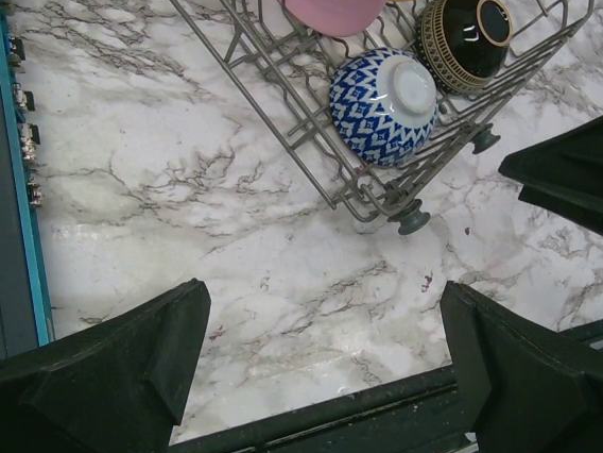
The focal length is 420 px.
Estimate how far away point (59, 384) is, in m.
0.073
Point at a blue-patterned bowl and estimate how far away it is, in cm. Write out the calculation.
Pixel: (383, 94)
Edge pixels: (353, 58), (416, 150)
Size in the image = √((416 − 353)² + (150 − 58)²) = 112 px
Physical size ≈ 10.3 cm
Distance from the camera = focal length × physical size ÷ size in the image = 420 × 10.3 ÷ 112 = 38.6 cm
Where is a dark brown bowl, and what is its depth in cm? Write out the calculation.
Pixel: (463, 37)
Edge pixels: (417, 30), (506, 54)
Size in the image = √((506 − 417)² + (54 − 30)²) = 92 px
Physical size ≈ 9.9 cm
Distance from the camera = focal length × physical size ÷ size in the image = 420 × 9.9 ÷ 92 = 45.2 cm
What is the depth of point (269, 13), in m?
0.386
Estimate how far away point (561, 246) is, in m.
0.550
